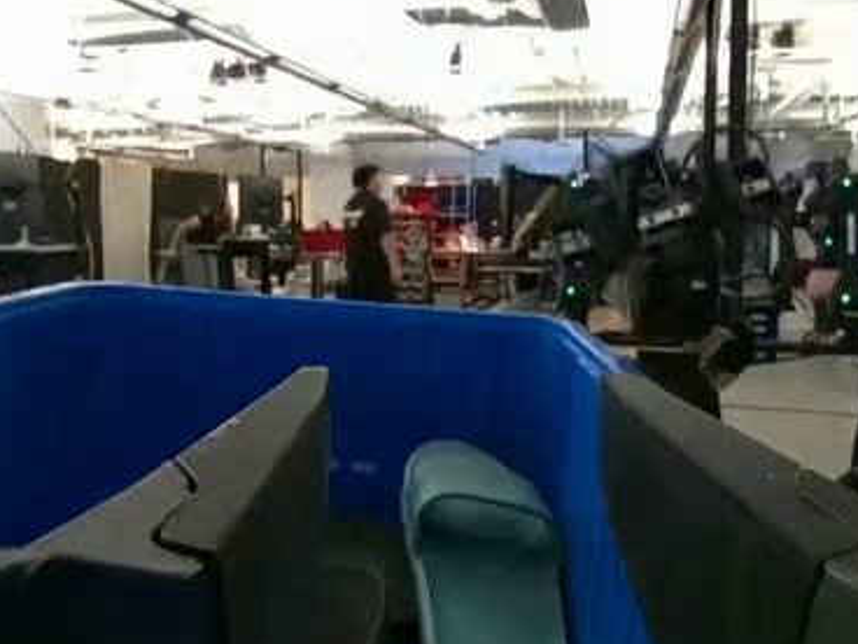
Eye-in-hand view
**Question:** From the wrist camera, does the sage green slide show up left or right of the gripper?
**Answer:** Right

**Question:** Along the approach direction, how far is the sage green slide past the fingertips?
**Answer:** 12.2 inches

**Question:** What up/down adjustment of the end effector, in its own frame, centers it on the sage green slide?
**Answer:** Down by 10.2 inches

